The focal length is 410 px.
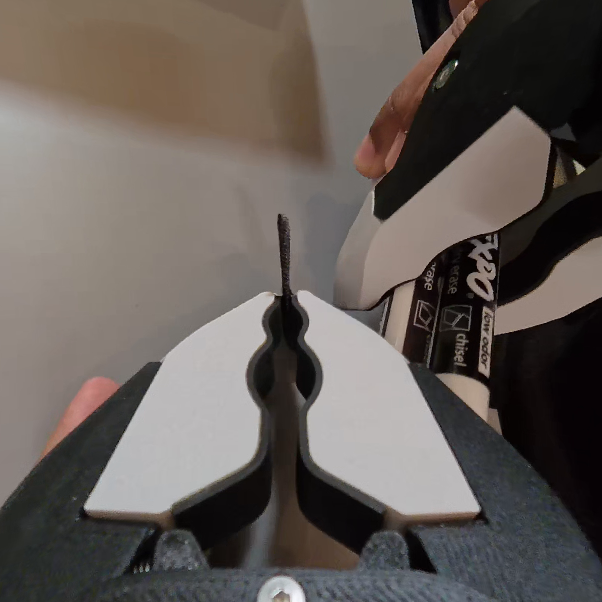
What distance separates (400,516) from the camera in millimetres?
62

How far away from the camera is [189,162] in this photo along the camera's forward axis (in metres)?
0.161

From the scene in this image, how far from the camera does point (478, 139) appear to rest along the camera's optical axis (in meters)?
0.094

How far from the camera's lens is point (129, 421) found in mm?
77

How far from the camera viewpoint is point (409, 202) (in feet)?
0.360

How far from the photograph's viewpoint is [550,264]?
124mm

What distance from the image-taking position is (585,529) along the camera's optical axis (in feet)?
0.843

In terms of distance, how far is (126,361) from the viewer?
12.5 centimetres

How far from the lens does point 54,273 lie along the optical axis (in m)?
0.122

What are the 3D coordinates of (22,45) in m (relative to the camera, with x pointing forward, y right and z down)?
(0.138, -0.093, -0.084)
